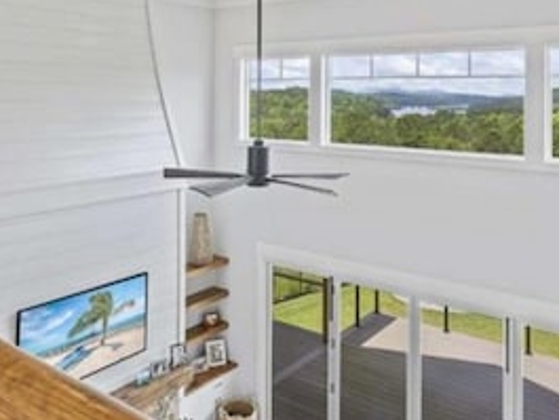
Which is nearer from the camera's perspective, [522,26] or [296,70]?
[522,26]

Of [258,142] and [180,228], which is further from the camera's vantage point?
[180,228]

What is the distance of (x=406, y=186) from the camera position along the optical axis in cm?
582

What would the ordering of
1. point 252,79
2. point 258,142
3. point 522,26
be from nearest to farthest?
point 258,142 < point 522,26 < point 252,79

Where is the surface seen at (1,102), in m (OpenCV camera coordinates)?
(-2.12, -0.82, 4.58)

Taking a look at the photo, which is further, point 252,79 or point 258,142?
point 252,79

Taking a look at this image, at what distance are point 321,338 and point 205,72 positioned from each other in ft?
10.7

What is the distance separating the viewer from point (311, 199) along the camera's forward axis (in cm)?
641

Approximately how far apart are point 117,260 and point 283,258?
71.0 inches

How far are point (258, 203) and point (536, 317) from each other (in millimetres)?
2939

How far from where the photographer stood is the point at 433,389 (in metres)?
6.62

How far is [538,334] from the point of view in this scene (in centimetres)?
578

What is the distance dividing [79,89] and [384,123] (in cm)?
288

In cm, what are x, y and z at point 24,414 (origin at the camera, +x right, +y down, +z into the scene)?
(-26, 20, 65)

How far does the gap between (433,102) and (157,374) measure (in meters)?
3.64

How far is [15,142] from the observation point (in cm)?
471

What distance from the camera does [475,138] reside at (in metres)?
5.56

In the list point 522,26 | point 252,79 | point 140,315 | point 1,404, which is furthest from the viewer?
point 252,79

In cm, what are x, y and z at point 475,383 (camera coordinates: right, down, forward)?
(191, 166, 651)

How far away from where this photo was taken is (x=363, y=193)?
6.08 metres

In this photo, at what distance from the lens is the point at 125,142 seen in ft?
18.4

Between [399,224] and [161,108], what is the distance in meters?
2.51

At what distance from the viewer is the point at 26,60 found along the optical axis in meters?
4.74
